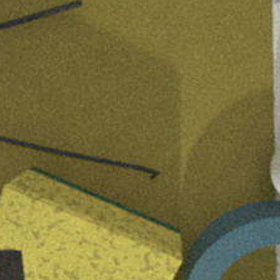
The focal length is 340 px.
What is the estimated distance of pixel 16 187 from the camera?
171 millimetres

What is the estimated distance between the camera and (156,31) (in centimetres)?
18.3

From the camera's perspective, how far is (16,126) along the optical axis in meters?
0.199

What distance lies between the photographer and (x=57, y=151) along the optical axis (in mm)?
197

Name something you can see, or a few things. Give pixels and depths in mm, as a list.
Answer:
- sponge [83, 250]: 173 mm

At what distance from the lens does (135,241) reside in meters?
0.170

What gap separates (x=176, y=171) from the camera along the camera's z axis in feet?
0.645

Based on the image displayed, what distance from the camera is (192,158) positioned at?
194mm
